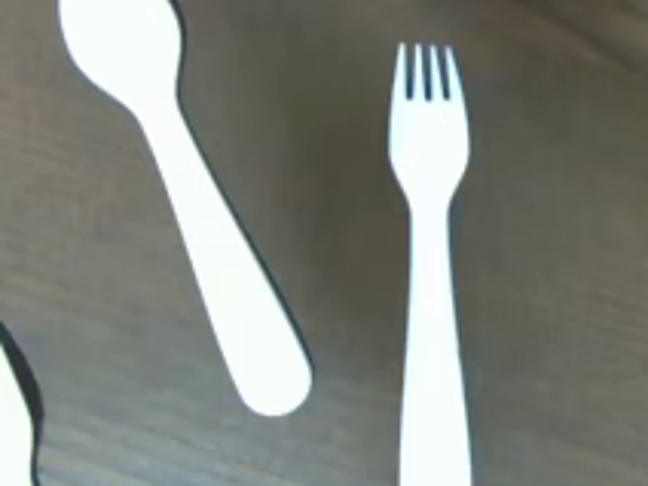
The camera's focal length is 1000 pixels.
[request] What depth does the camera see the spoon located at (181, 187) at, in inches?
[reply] 12.9 inches
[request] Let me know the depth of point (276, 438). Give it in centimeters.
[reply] 31.4 centimeters
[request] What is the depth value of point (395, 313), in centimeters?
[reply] 32.1 centimeters
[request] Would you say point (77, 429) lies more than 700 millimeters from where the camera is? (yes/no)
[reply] No
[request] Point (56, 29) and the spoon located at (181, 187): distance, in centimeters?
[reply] 6.5 centimeters
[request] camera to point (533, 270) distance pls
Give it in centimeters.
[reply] 32.3 centimeters
